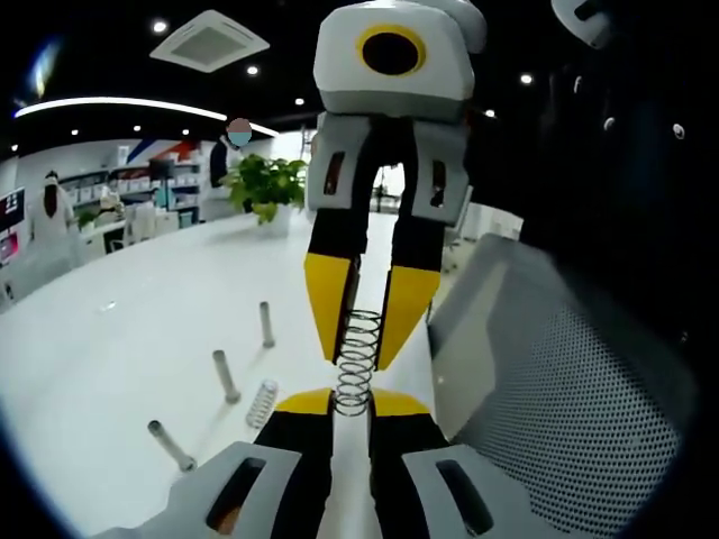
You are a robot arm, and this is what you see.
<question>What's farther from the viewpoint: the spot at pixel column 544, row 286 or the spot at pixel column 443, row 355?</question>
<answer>The spot at pixel column 443, row 355</answer>
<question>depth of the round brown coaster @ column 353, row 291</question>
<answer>I don't see any round brown coaster in this image.</answer>
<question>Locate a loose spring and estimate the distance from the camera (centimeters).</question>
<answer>column 261, row 402, 18.9 cm</answer>
